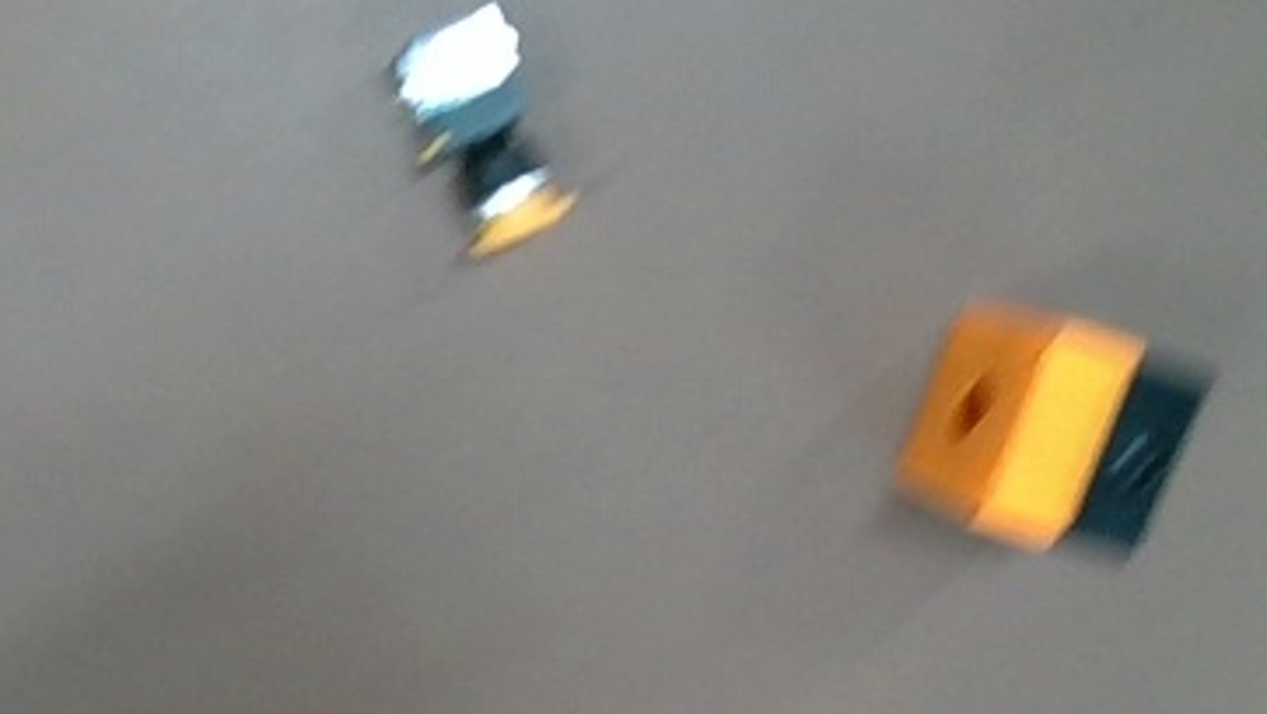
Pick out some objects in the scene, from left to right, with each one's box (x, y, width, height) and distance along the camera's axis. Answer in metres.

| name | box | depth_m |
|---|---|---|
| small toy figure | [396, 4, 178, 255] | 0.464 |
| orange and black block | [896, 304, 312, 246] | 0.476 |

